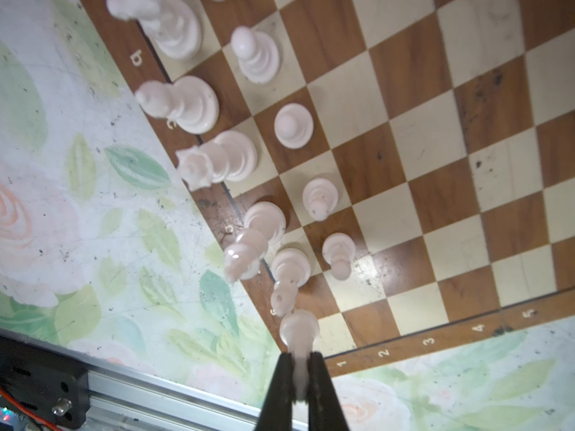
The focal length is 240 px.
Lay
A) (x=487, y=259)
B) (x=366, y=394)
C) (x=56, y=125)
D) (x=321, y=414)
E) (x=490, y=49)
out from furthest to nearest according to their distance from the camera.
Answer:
(x=366, y=394) → (x=56, y=125) → (x=487, y=259) → (x=490, y=49) → (x=321, y=414)

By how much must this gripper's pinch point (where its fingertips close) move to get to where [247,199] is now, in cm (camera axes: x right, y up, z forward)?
(-2.3, 6.2, 2.6)

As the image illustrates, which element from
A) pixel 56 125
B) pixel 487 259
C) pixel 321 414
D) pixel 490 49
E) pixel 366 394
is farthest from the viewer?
pixel 366 394

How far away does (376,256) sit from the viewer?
0.116m

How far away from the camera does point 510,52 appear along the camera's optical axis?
0.086 meters

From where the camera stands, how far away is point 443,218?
0.106 metres

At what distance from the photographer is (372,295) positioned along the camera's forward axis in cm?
12.2

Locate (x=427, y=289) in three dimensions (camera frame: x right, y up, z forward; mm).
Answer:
(71, -35, 117)

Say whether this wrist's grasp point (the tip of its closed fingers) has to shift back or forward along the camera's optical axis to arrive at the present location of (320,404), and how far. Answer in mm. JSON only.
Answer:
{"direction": "back", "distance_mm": 27}

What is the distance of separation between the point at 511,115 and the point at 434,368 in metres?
0.144

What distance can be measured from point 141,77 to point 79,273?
0.438ft

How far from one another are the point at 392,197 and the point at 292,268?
55 millimetres

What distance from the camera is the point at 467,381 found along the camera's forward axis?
0.149 metres

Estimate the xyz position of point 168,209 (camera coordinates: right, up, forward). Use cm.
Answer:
(-6.9, 0.3, 14.4)

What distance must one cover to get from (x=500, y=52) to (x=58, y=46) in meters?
0.193

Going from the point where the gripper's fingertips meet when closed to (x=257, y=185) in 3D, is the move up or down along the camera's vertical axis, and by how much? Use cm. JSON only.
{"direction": "up", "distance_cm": 6.8}

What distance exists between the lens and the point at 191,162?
0.075 meters

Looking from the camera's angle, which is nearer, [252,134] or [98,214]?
[252,134]

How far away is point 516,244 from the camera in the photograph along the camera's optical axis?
104 millimetres

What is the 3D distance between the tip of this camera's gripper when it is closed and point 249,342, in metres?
0.084

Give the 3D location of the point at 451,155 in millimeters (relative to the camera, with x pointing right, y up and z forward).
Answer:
(69, 23, 98)

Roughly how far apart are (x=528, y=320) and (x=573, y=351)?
5.7 centimetres

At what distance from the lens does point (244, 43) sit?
0.252 feet

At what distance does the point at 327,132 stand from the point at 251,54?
0.040 m

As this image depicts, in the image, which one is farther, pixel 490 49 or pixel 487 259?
pixel 487 259

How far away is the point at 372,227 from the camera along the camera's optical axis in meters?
0.112

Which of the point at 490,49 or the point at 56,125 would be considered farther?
the point at 56,125
